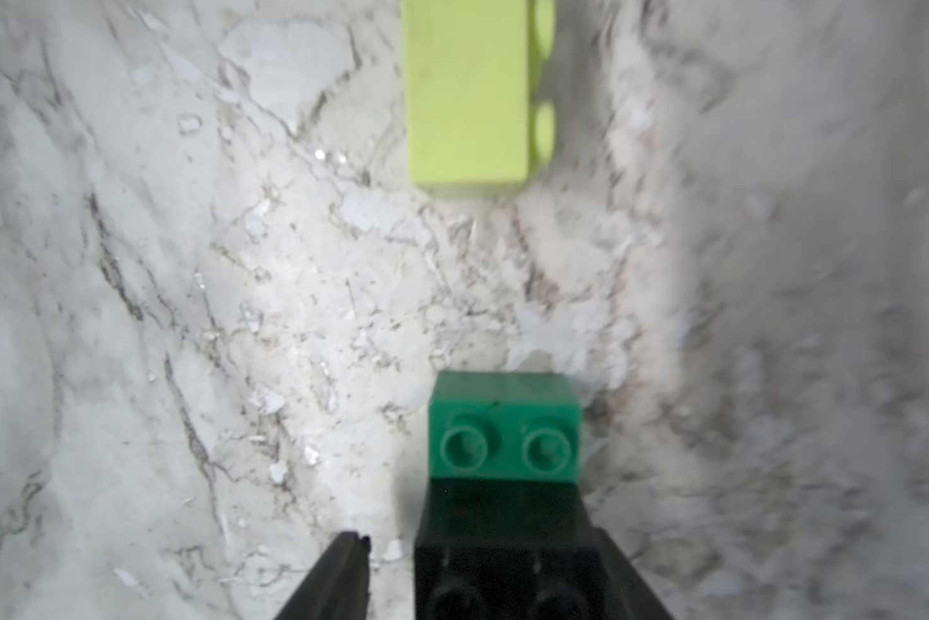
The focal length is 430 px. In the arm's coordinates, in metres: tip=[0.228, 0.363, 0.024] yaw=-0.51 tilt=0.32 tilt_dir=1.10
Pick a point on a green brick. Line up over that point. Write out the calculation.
Green brick: pixel (506, 438)
Going straight down, the gripper lands at: (462, 511)
Offset right in the image ≈ 0.009 m
Offset up in the image ≈ 0.027 m
Image right, in the arm's axes = (cos(yaw), sin(yaw)) = (cos(-0.51), sin(-0.51)) = (0.873, -0.488)
Image up, in the arm's axes = (-sin(yaw), cos(yaw)) = (0.488, 0.873)
Move = offset right · image right + offset up · image up = 0.009 · (0.873, -0.488) + 0.027 · (0.488, 0.873) = (0.021, 0.019) m
New position = tip + move = (0.228, 0.363) + (0.021, 0.019) = (0.249, 0.382) m
Length of the move = √(0.021² + 0.019²) = 0.028 m
Lined up before moving (within 0.02 m)? 0.028 ≥ 0.02, so no
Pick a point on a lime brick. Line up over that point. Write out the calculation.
Lime brick: pixel (467, 60)
Going straight down, the gripper lands at: (462, 511)
Offset right in the image ≈ 0.001 m
Offset up in the image ≈ 0.090 m
Image right, in the arm's axes = (cos(yaw), sin(yaw)) = (cos(-0.51), sin(-0.51)) = (0.873, -0.488)
Image up, in the arm's axes = (-sin(yaw), cos(yaw)) = (0.488, 0.873)
Move = offset right · image right + offset up · image up = 0.001 · (0.873, -0.488) + 0.090 · (0.488, 0.873) = (0.045, 0.078) m
New position = tip + move = (0.228, 0.363) + (0.045, 0.078) = (0.273, 0.441) m
Length of the move = √(0.045² + 0.078²) = 0.090 m
Lined up before moving (within 0.02 m)? 0.090 ≥ 0.02, so no
